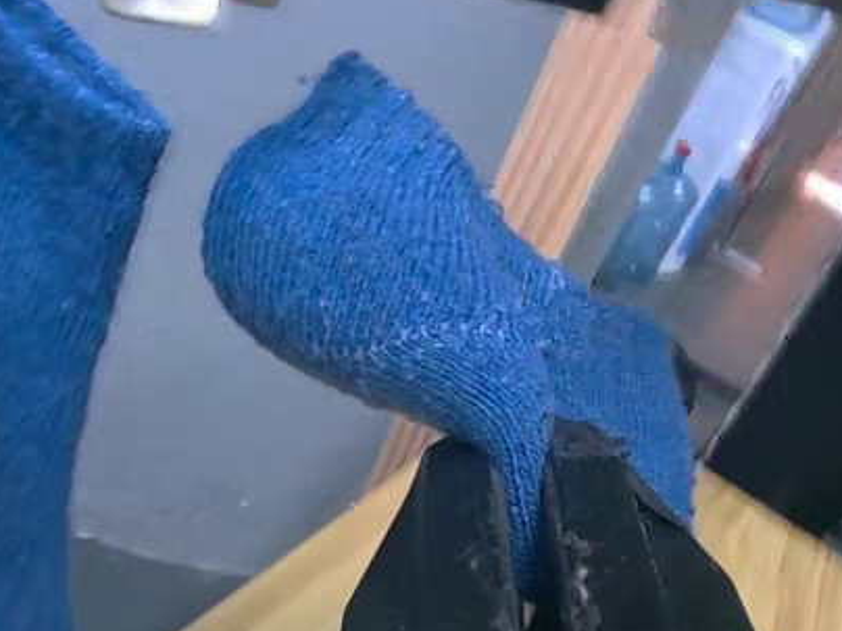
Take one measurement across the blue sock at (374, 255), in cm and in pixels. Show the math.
True span ≈ 4.9 cm
Opposite edges: (247, 142), (547, 409)
Span in the image = √((547 - 247)² + (409 - 142)²) = 402 px
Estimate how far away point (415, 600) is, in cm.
6.7
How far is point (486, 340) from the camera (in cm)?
9.2
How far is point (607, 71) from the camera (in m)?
0.367
